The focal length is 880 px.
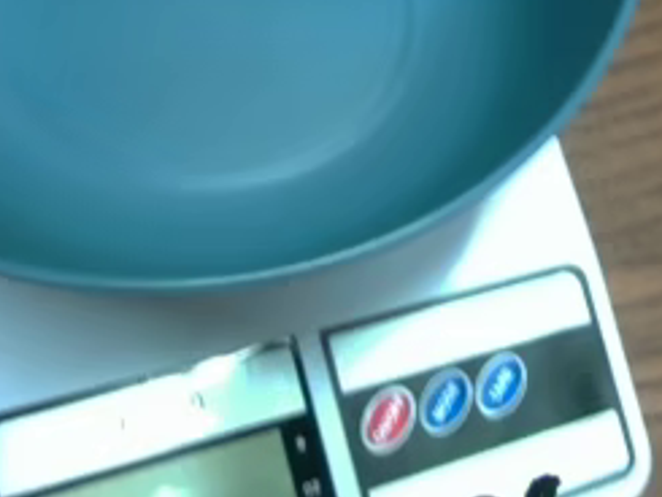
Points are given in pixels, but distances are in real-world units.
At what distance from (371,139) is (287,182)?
0.021m

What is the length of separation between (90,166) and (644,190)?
0.149 meters

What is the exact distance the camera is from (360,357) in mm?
211

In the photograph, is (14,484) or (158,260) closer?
(158,260)

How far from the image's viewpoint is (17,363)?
0.681 ft

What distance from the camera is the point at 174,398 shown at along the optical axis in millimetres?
207

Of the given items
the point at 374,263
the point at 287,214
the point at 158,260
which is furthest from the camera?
the point at 374,263

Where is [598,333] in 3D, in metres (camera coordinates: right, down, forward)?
(0.068, 0.022, 0.216)

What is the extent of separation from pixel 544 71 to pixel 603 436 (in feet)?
0.316

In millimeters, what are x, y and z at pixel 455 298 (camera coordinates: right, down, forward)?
(31, 12, 214)

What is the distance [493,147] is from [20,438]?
0.118 metres

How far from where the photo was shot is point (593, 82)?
0.463 feet

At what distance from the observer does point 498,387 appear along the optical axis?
21.2 centimetres

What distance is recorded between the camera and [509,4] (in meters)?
0.199

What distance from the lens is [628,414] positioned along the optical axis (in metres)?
0.213

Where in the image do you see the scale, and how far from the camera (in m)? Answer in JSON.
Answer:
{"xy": [285, 449], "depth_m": 0.207}

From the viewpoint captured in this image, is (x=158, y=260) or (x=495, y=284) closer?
(x=158, y=260)

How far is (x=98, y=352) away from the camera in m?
0.209
